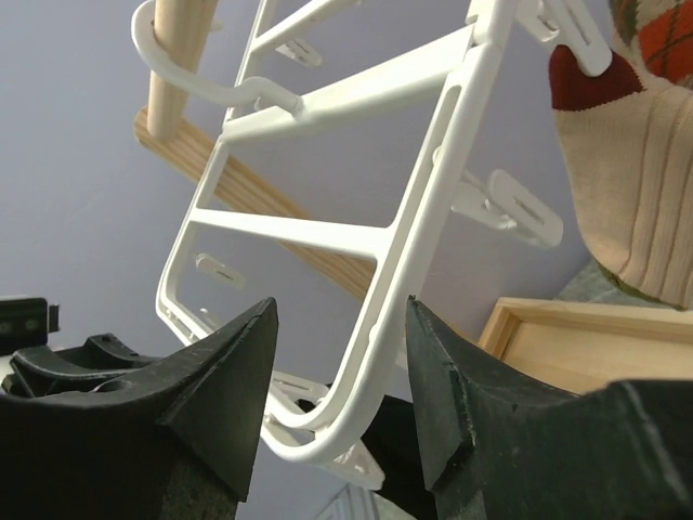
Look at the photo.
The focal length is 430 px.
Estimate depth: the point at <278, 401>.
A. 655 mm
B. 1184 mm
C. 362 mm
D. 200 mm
D
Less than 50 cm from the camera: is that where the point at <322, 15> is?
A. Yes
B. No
A
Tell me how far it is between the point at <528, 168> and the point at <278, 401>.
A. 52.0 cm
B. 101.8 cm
A
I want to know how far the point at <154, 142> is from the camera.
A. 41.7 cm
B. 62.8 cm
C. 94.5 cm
A
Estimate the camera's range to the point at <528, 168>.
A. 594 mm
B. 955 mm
A
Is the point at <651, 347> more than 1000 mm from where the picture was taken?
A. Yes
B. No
B
